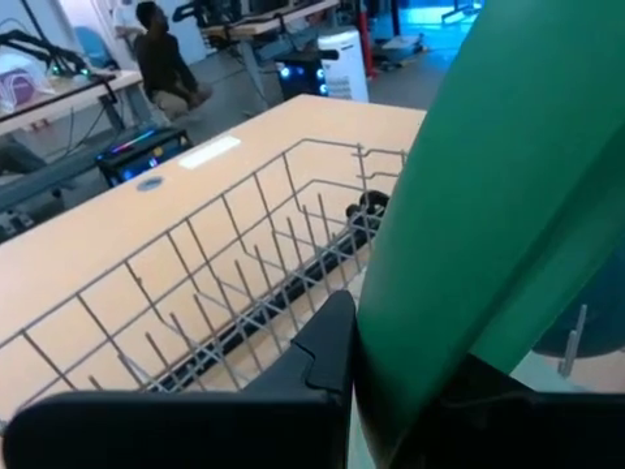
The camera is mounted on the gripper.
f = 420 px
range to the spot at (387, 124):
44.4 in.
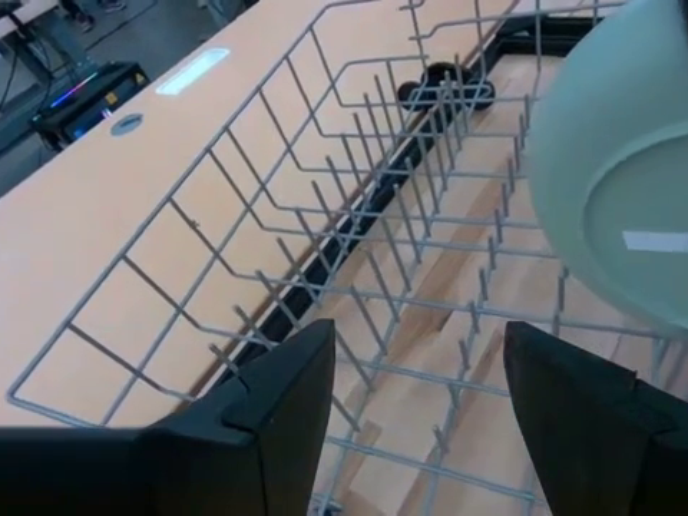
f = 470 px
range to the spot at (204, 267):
23.2 in.
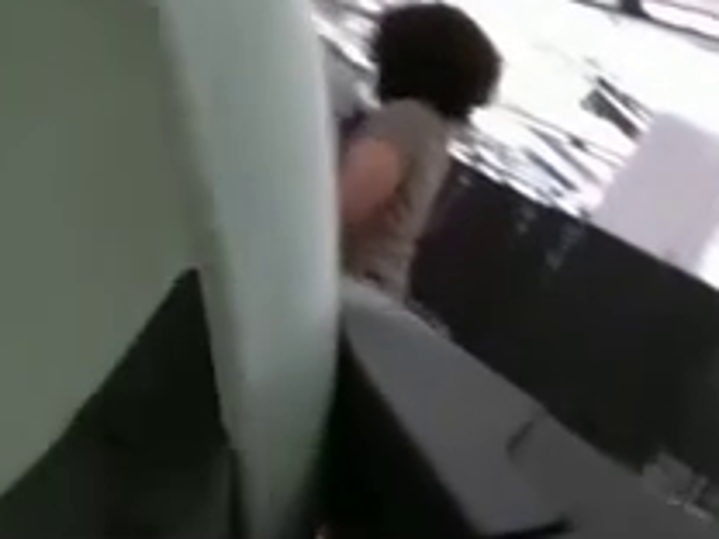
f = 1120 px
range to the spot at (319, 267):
3.2 in.
